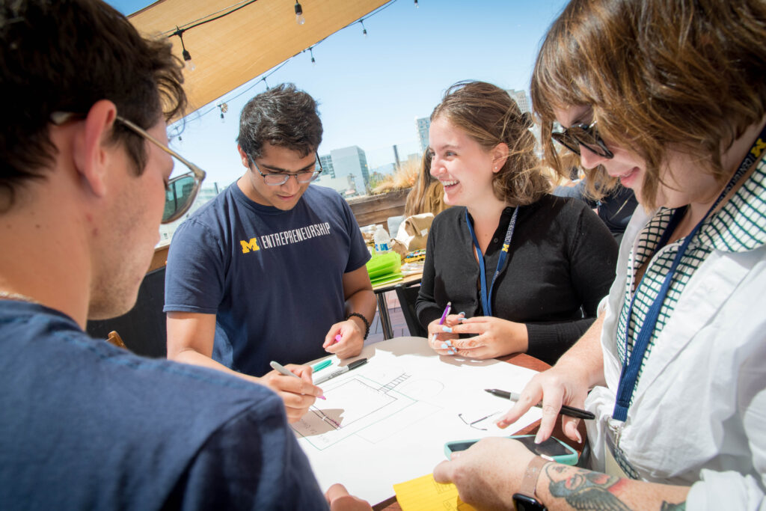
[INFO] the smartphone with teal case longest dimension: 14.7 cm.
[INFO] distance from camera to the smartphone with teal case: 53.1 cm.
